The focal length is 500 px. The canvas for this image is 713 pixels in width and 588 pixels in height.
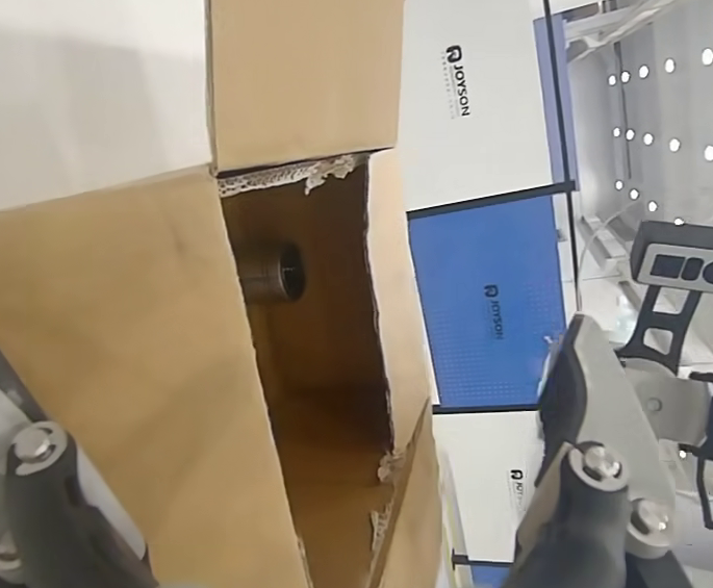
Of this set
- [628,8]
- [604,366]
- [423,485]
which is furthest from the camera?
[628,8]

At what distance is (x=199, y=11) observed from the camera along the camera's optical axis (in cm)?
44.4

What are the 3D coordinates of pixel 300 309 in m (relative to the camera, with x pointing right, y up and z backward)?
(-0.056, -0.016, -0.495)

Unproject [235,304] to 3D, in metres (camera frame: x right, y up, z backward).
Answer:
(-0.038, -0.003, -0.157)

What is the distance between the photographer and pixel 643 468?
0.290ft

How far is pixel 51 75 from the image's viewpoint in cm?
27.7

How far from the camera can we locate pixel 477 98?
9.209ft

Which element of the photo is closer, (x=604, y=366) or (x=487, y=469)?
(x=604, y=366)

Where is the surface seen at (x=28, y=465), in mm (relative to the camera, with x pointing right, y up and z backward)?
(-50, -26, -72)

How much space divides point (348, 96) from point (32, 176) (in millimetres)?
175

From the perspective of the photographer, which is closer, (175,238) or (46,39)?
(175,238)

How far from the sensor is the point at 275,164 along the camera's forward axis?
190 millimetres

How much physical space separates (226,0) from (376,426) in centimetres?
35.3

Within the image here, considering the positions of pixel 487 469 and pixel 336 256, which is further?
pixel 487 469

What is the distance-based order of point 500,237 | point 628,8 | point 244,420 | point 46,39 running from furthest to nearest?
point 628,8 → point 500,237 → point 46,39 → point 244,420

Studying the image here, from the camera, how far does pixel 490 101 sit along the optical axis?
2.792 meters

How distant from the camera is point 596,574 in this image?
69 millimetres

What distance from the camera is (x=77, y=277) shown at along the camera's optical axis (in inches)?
4.73

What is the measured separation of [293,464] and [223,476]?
0.809 feet

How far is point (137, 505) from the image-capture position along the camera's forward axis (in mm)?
130

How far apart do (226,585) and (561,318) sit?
3.281 metres

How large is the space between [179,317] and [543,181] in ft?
9.853

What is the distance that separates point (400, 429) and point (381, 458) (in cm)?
2.6
